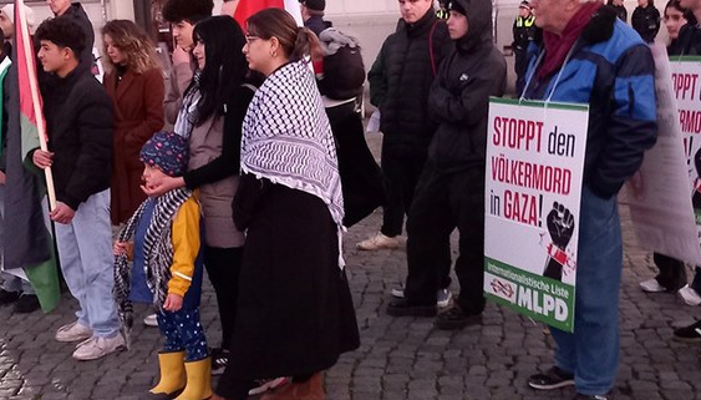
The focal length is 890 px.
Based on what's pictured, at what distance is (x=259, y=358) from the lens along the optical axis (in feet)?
12.6

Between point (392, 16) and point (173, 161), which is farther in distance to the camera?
point (392, 16)

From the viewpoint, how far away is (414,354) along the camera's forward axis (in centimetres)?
482

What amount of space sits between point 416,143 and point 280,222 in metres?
2.15

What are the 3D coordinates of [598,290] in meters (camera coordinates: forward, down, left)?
(3.79, 0.38, -1.04)

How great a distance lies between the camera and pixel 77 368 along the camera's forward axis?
485 centimetres

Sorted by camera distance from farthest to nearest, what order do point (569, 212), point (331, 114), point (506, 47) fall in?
point (506, 47)
point (331, 114)
point (569, 212)

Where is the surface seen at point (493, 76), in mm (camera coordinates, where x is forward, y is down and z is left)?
(4730, -654, -760)

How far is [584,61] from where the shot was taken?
3.59 meters

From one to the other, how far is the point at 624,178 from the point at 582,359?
852 millimetres

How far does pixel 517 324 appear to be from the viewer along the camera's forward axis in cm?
516

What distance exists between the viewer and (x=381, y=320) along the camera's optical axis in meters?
5.35

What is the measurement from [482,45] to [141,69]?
2097mm

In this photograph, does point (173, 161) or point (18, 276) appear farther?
point (18, 276)

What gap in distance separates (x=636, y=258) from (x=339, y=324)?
3035mm

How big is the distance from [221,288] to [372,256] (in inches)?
100

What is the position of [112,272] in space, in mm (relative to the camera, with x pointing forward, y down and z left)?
(5092, 412, 1357)

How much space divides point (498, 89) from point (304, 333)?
5.81 feet

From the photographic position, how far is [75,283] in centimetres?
516

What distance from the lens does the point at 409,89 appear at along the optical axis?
18.3ft

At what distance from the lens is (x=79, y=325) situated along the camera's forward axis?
5.31 m

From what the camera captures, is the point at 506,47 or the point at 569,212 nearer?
the point at 569,212

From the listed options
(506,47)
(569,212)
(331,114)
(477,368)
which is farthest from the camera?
(506,47)
